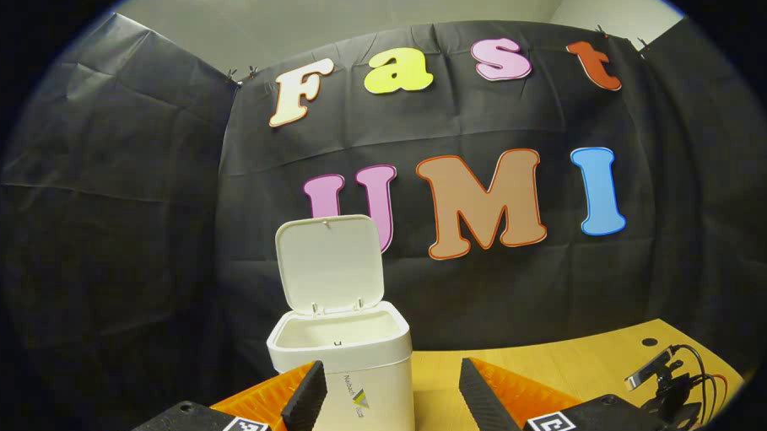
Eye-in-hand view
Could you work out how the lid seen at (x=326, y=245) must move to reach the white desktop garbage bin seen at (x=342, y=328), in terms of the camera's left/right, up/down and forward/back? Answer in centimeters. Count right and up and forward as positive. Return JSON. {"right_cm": 1.9, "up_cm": -17.9, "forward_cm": 1.6}
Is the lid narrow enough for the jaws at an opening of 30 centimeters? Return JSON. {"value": true}
